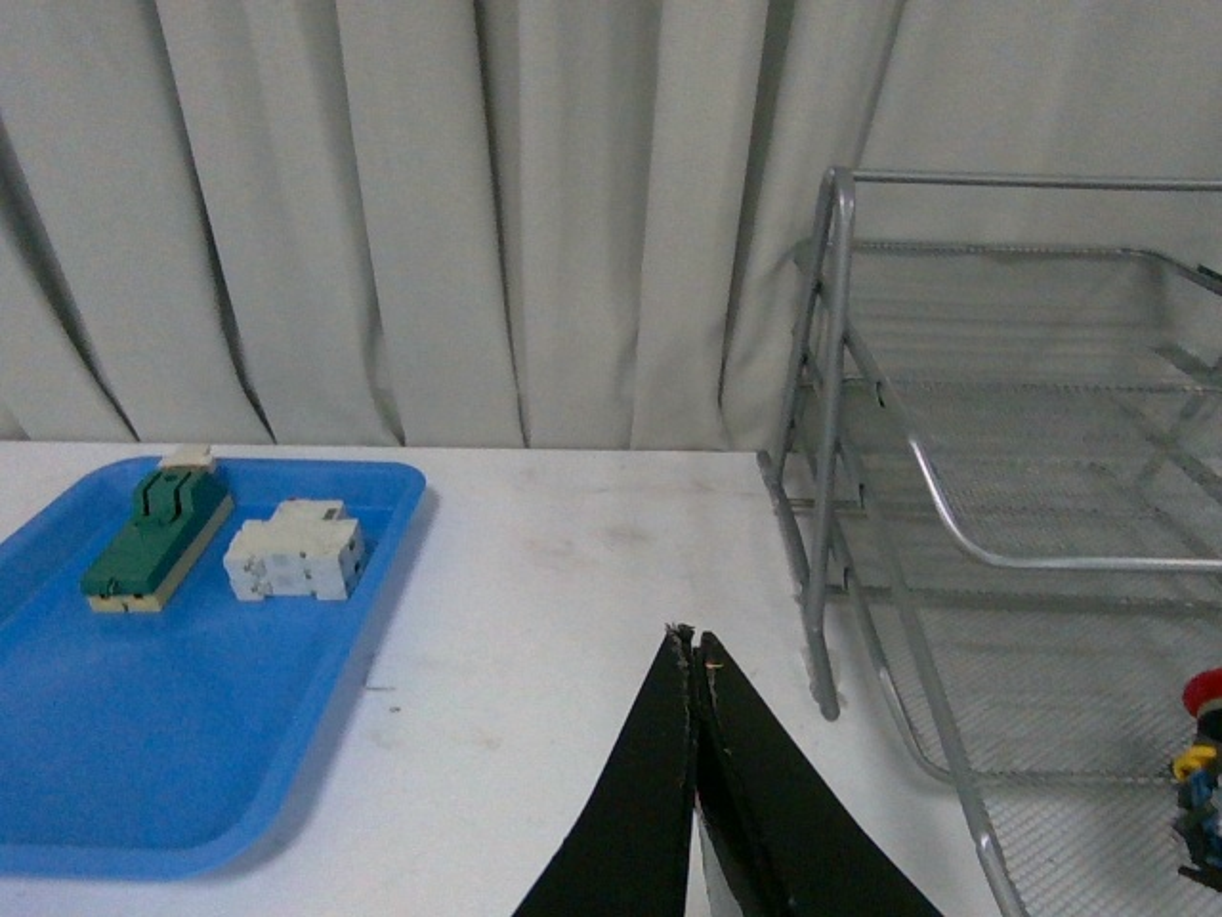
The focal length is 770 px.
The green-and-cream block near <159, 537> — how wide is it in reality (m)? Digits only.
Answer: 0.057
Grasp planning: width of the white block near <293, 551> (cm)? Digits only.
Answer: 8.7
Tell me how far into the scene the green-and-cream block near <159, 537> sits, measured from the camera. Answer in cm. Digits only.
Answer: 52.4
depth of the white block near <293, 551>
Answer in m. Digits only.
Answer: 0.498
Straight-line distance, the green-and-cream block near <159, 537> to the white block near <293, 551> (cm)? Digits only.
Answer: 10.8
